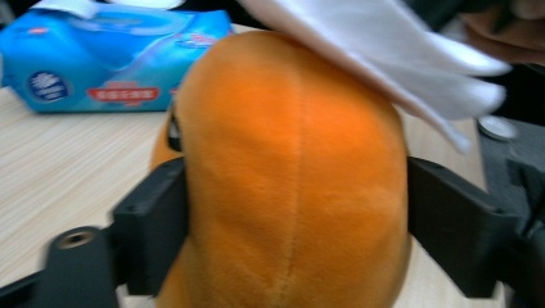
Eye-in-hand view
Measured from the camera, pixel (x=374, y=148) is 2.9 in away.
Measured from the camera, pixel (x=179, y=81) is 10.0 in away.
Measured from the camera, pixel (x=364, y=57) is 2.9 in away.
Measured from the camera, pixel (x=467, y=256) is 2.8 in away.
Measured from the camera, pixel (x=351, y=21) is 2.8 in away.
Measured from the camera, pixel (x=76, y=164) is 8.7 in away.
